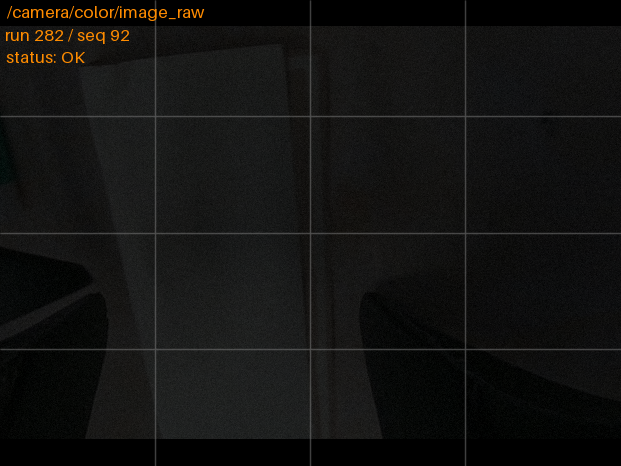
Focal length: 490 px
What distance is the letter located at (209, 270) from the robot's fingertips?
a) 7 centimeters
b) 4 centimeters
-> b
